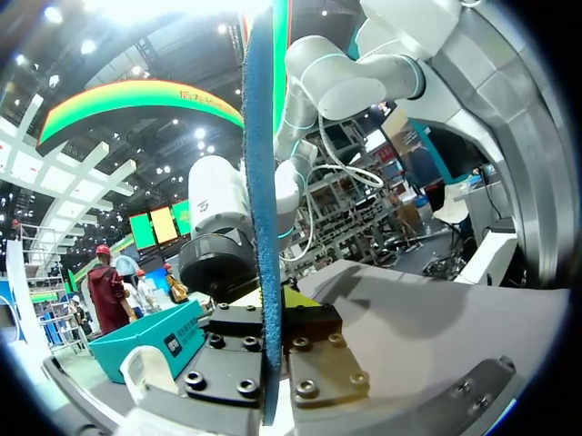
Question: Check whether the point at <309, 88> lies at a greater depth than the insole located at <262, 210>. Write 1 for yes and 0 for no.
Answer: 1

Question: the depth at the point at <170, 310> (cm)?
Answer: 60.2 centimetres

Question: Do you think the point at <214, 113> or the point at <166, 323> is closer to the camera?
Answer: the point at <166, 323>

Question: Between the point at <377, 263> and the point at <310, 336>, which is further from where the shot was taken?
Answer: the point at <377, 263>

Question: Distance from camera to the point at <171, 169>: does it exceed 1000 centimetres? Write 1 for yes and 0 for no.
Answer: 0

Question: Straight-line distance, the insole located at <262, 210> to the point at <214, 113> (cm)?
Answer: 534.8 centimetres

